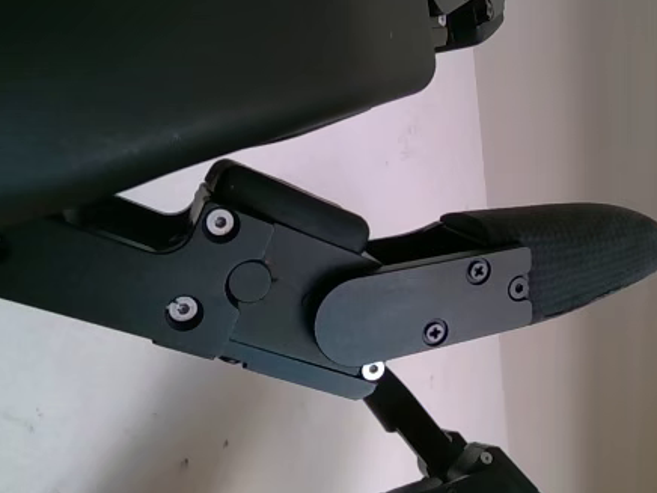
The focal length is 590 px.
The point at (148,374) has a depth from the camera of 6.7 inches.
Looking at the point at (160,362) and the point at (38,371), what sits nearer the lens is the point at (38,371).
The depth of the point at (347,463) exceeds that of the point at (124,481) by 4.3 inches.
Straight-line distance, the point at (189,418) to the point at (130,413): 0.9 inches.
